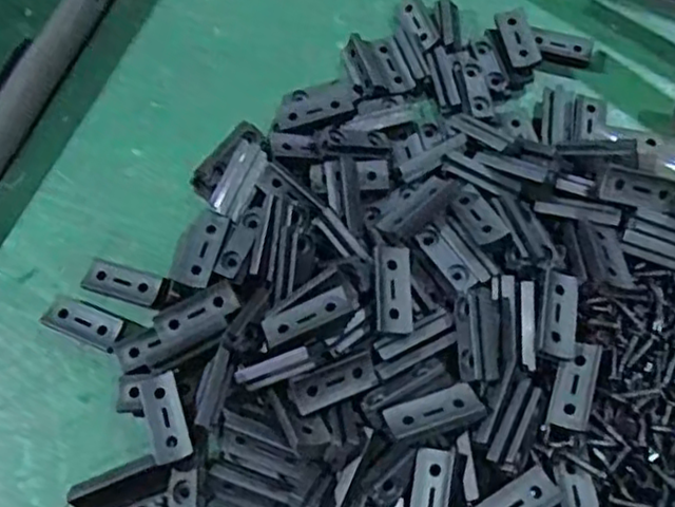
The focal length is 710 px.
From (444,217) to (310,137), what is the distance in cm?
7.1

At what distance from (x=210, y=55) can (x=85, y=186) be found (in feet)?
0.309

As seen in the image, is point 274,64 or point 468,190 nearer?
point 468,190

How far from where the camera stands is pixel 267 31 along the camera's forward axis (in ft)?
1.243

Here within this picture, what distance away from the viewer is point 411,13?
36.8 centimetres

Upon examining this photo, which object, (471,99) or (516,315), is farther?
(471,99)

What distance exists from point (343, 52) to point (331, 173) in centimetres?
8.9

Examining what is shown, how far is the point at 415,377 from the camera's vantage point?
0.892 feet

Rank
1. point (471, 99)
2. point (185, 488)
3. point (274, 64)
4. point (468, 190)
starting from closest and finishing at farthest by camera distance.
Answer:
1. point (185, 488)
2. point (468, 190)
3. point (471, 99)
4. point (274, 64)

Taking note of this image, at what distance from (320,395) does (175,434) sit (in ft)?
0.187

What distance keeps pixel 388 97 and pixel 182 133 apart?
0.104m

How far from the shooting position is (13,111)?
0.345m

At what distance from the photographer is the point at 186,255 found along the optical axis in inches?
12.13

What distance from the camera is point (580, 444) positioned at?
261mm

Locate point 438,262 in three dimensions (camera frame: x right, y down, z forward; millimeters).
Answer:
(41, 4, 291)

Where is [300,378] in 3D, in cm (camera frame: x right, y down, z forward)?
(-1.4, 4.7, 26.5)

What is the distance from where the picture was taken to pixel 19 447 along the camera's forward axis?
0.287m

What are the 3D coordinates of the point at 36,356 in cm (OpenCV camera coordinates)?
(-12.9, 4.4, 30.5)

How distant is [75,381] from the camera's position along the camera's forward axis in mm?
300

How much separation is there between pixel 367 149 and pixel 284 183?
42mm

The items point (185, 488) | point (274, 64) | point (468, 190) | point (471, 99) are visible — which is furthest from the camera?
point (274, 64)

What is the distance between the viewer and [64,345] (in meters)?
0.306

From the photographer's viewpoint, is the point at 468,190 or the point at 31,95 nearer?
the point at 468,190
